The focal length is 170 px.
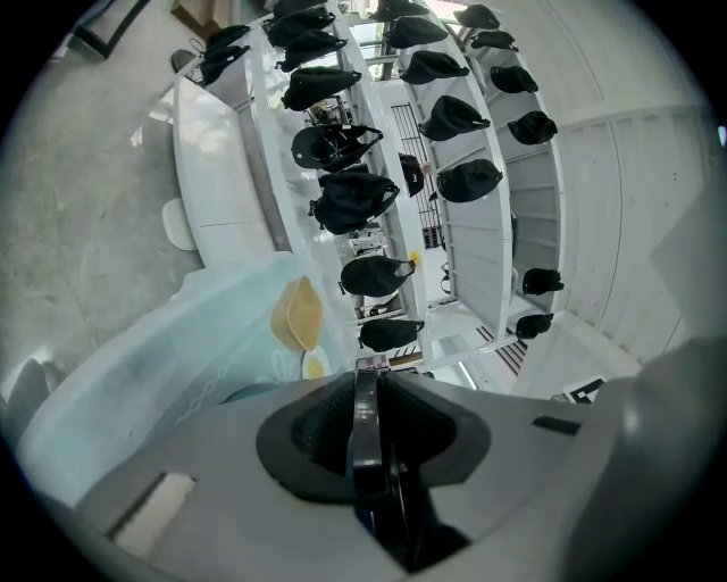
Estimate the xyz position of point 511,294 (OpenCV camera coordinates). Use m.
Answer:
(0.894, 0.040, 0.873)

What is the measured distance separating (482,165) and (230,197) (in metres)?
1.20

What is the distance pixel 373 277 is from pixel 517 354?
4385 mm

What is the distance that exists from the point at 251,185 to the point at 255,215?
0.23 m

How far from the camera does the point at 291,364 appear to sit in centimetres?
30.7

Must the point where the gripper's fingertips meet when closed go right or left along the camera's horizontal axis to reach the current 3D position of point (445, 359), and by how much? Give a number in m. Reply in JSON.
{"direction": "right", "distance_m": 0.404}

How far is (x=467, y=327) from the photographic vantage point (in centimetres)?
122.7

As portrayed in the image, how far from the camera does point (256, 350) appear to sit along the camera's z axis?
0.23 metres

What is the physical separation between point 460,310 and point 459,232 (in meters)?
0.58

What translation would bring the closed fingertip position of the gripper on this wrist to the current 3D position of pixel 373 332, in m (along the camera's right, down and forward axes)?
(0.020, 0.126, 0.577)

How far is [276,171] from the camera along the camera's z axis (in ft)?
1.55

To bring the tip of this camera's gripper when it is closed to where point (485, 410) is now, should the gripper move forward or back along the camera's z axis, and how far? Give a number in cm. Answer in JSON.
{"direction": "back", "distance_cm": 6.0}

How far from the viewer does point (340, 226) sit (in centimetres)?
52.4

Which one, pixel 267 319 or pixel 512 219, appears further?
pixel 512 219

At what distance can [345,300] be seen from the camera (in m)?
1.09

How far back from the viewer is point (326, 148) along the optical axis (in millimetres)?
464

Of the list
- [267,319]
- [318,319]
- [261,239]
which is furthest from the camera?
[261,239]

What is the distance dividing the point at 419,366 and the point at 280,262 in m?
0.80

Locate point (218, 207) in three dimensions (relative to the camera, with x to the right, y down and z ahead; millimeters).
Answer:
(-751, -414, 666)

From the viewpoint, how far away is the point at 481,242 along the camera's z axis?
0.77m

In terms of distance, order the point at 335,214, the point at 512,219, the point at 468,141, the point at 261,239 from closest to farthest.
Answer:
the point at 335,214 < the point at 468,141 < the point at 512,219 < the point at 261,239

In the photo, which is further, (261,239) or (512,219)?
(261,239)

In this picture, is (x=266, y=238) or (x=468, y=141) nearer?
(x=468, y=141)

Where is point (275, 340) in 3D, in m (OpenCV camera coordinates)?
(-0.162, 0.093, 0.279)

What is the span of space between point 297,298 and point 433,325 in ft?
3.70

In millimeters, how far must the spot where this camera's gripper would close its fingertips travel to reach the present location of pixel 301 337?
297

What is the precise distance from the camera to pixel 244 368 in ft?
0.64
